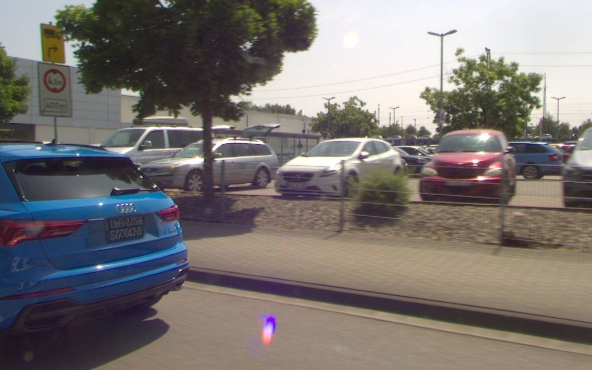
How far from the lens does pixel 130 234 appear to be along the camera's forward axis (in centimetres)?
362

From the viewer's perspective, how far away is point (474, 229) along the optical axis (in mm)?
8220

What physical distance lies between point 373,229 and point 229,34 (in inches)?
175

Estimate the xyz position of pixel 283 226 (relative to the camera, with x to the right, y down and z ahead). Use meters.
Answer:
(-0.22, 0.70, 9.64)

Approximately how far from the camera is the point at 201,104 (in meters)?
12.2

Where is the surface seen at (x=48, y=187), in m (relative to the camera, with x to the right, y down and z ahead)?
(-1.65, 0.01, 3.66)

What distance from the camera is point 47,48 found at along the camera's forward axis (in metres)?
13.1

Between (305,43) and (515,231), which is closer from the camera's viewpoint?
(515,231)

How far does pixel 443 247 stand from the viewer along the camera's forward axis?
25.1 ft

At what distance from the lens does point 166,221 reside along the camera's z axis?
378 centimetres

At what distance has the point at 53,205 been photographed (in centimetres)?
359

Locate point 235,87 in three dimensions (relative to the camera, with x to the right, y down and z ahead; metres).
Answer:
(-1.21, -1.90, 10.89)

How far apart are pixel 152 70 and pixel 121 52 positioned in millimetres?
1703

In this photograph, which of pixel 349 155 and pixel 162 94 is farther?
pixel 349 155

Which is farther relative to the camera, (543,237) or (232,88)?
(232,88)

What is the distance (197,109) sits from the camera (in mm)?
12670

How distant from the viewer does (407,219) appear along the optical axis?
906 centimetres

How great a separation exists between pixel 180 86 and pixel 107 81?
2.01 metres

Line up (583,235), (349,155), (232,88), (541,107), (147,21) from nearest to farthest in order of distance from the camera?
1. (583,235)
2. (147,21)
3. (232,88)
4. (349,155)
5. (541,107)

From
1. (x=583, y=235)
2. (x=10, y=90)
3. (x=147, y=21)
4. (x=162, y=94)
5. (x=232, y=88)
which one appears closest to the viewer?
(x=583, y=235)

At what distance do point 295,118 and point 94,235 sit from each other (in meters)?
73.6

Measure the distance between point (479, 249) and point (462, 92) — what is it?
24848 mm

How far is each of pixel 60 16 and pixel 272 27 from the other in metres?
4.86
